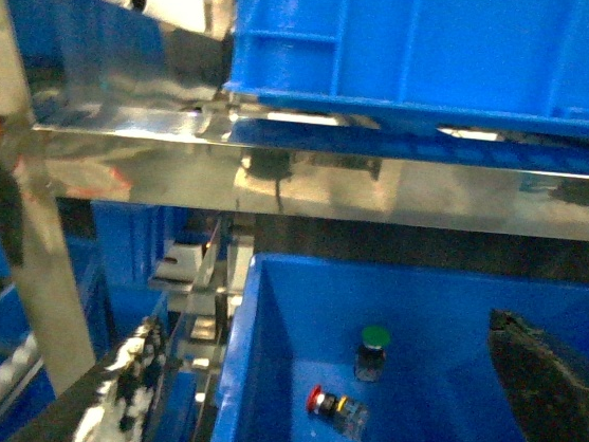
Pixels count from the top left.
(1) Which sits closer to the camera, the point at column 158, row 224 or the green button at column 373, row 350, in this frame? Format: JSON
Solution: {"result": "green button at column 373, row 350"}
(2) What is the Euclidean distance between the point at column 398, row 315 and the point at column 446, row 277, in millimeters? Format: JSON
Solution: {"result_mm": 82}
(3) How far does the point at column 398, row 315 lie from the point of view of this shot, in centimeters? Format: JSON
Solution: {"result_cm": 57.3}
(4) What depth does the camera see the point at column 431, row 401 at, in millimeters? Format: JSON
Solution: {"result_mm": 566}
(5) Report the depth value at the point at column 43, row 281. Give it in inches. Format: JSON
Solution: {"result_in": 9.4}
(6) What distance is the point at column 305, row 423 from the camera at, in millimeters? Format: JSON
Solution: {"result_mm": 519}
